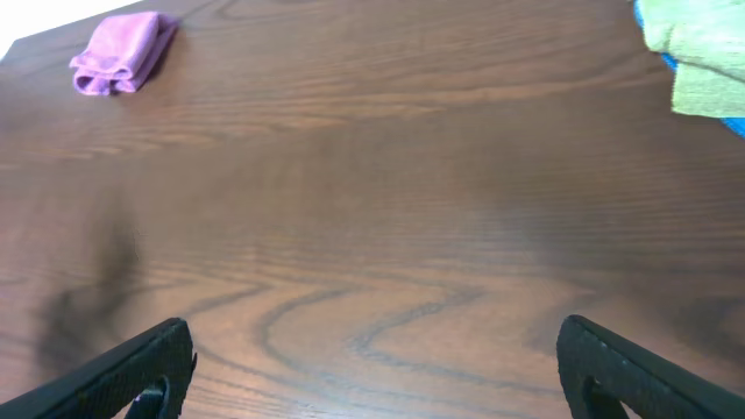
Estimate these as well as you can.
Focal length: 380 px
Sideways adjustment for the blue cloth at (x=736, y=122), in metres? 0.270 metres right to line up with the blue cloth at (x=736, y=122).
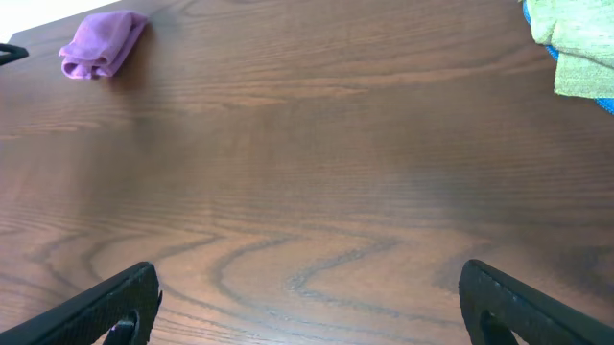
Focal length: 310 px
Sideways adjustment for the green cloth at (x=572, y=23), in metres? 0.245 metres right to line up with the green cloth at (x=572, y=23).
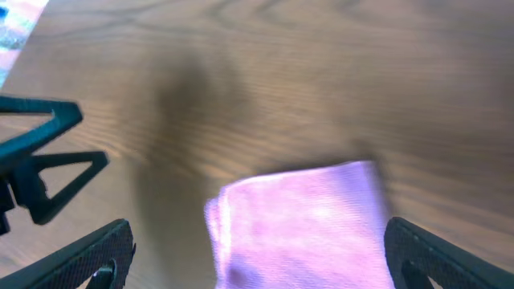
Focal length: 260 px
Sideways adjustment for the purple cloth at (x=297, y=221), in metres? 0.036 metres right to line up with the purple cloth at (x=297, y=221).
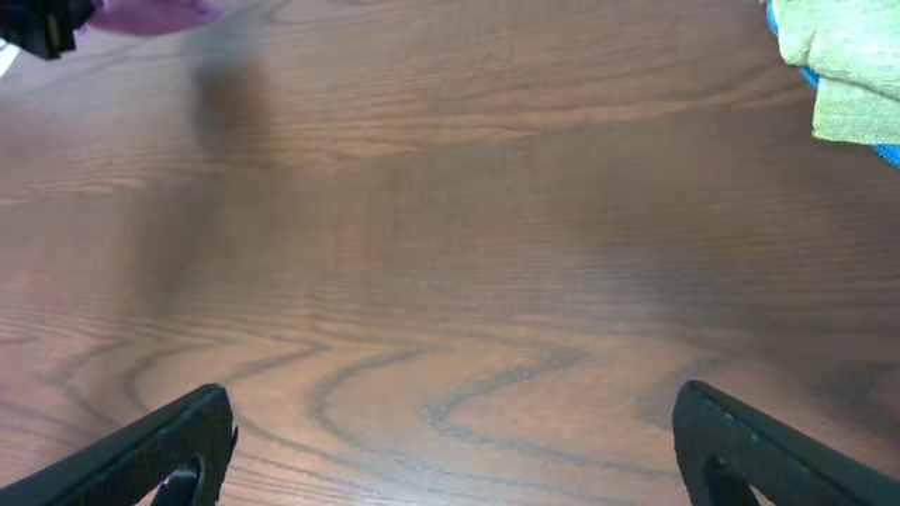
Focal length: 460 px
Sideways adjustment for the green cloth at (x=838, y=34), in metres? 0.243 metres right to line up with the green cloth at (x=838, y=34).
